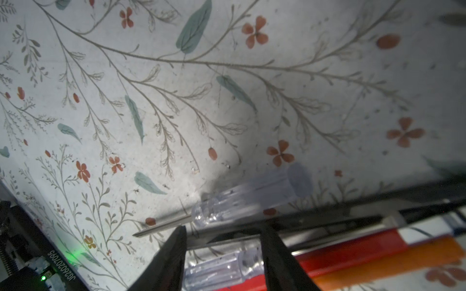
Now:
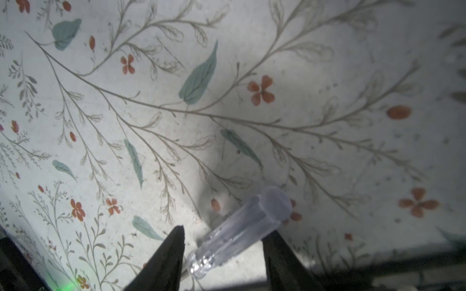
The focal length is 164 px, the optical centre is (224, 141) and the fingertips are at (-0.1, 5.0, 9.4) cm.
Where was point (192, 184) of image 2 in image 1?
[190, 135]
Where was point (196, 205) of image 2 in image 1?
[194, 155]
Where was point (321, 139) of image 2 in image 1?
[313, 76]
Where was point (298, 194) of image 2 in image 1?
[291, 134]
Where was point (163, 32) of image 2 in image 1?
out of view
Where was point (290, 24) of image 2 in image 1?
out of view
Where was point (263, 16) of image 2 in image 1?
out of view
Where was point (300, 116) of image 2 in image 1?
[292, 54]
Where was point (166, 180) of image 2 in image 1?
[166, 133]
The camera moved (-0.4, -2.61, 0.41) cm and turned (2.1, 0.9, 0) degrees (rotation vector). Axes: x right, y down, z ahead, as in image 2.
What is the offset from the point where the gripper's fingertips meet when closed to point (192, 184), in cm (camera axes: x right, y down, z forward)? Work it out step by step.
In image 1: (190, 135)
Lens distortion: small
Corrected for the turn = (190, 135) rotated by (-2.1, -0.9, 0) degrees = (187, 141)
Shift in y = 141 − 184 = -43 px
Pixels from centre = 141 − 141 = 0 px
Depth = (focal length × move down − pixels from centre × move ahead) / shift = (164 × (-2.61) − 0 × 0.41) / (-43) = (-428.04 − 0) / (-43) = -428.04 / (-43) = 10.0 cm
Right of the camera ≈ -2.0 cm
Down from the camera ≈ 2.4 cm
Offset = (right, down, depth) − fingertips = (-2.0, 2.4, 10.0) − (-0.1, 5.0, 9.4) = (-1.9, -2.6, 0.6) cm
Between the fingers? no
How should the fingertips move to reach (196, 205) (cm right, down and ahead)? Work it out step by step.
In image 1: (194, 155)
Lens distortion: small
Corrected for the turn = (194, 155) rotated by (-2.1, -0.9, 0) degrees = (191, 161)
Shift in y = 161 − 205 = -44 px
Pixels from centre = 161 − 141 = 20 px
Depth = (focal length × move down − pixels from centre × move ahead) / shift = (164 × (-2.61) − 20 × 0.41) / (-44) = (-428.04 − 8.2) / (-44) = -436.24 / (-44) = 9.9 cm
Right of the camera ≈ -1.7 cm
Down from the camera ≈ 3.6 cm
Offset = (right, down, depth) − fingertips = (-1.7, 3.6, 9.9) − (-0.1, 5.0, 9.4) = (-1.6, -1.4, 0.5) cm
Between the fingers? maybe
